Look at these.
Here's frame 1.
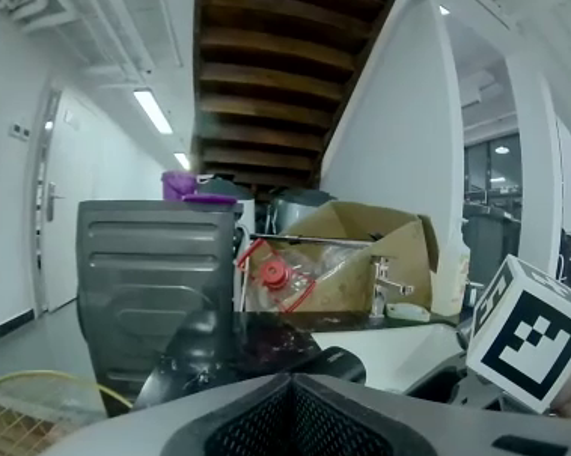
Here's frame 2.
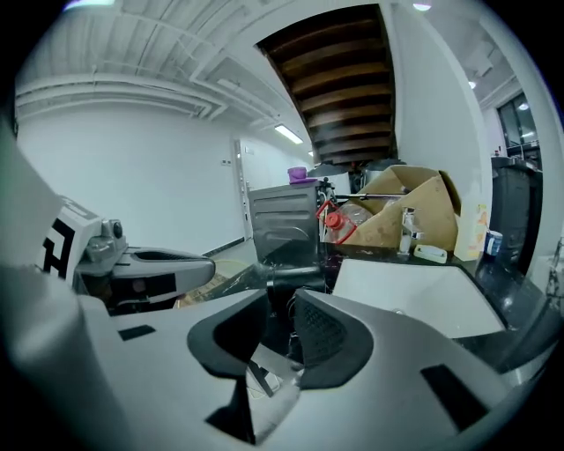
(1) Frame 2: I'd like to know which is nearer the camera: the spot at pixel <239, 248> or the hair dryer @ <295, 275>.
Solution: hair dryer @ <295, 275>
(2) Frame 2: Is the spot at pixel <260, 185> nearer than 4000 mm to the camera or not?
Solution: yep
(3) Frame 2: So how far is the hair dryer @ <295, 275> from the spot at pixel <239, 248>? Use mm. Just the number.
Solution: 2200
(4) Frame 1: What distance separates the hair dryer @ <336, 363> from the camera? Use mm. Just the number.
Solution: 230
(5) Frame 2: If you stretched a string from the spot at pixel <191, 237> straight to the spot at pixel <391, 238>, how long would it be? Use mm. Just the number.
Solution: 2151
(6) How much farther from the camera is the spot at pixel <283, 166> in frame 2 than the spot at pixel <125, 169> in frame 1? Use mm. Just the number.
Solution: 666
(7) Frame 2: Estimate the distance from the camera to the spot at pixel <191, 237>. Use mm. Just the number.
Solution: 1702
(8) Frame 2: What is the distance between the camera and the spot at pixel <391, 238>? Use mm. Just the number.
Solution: 441
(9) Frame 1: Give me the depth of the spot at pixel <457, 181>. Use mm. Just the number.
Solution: 985
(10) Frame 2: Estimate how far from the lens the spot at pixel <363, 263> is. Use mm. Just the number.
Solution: 402
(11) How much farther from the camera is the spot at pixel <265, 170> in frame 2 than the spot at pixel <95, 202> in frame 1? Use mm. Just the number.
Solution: 2380
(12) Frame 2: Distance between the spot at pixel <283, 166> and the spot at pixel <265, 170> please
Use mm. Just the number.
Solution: 794
